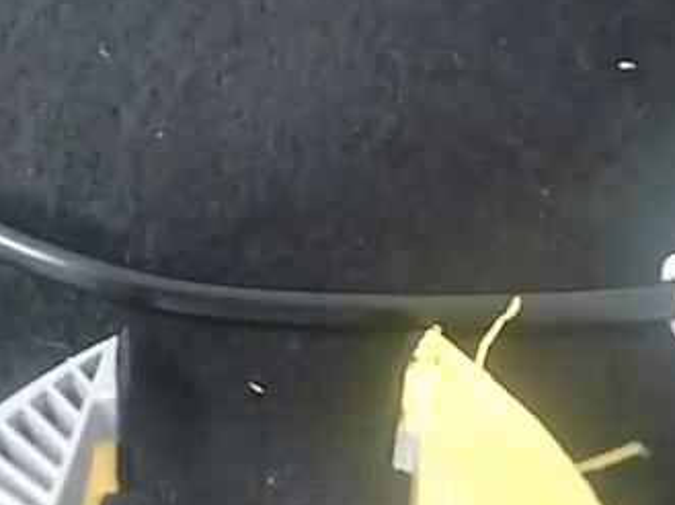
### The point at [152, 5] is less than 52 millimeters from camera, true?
No

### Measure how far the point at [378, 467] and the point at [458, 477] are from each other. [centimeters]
A string stretched from the point at [378, 467] to the point at [458, 477] would measure 3.6 centimeters.

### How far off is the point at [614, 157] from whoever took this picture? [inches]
The estimated depth of the point at [614, 157] from the camera is 5.1 inches.

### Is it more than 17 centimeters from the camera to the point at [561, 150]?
No

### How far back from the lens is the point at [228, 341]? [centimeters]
Relative to the camera, the point at [228, 341] sits at a depth of 12.6 centimeters.

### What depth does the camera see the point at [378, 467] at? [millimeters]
The depth of the point at [378, 467] is 132 millimeters.

